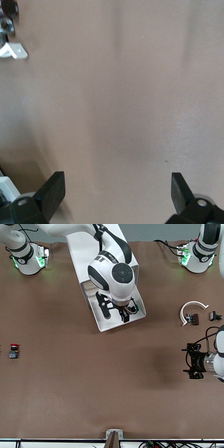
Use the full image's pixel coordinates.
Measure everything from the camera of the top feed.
TCP to the white curved bracket at pixel x=6, y=51 along tool axis ... 146 mm
claw alignment to the white curved bracket at pixel x=6, y=51 ... 193 mm left, 154 mm up
